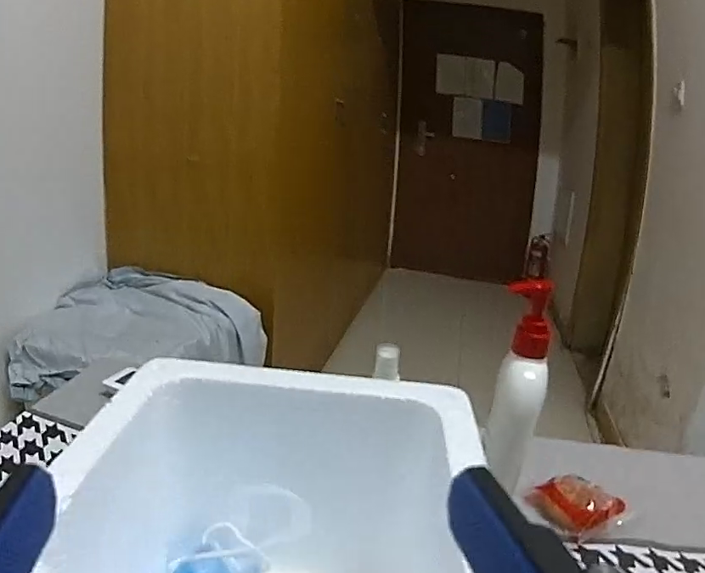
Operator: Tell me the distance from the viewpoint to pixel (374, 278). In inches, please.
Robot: 135.3 inches
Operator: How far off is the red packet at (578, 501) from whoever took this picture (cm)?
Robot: 39.2 centimeters
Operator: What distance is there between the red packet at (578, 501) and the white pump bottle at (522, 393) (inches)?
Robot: 5.4 inches
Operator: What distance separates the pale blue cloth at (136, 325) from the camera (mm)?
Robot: 1264 millimeters
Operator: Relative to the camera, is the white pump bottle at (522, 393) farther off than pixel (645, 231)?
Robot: no
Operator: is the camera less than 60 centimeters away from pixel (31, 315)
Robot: no
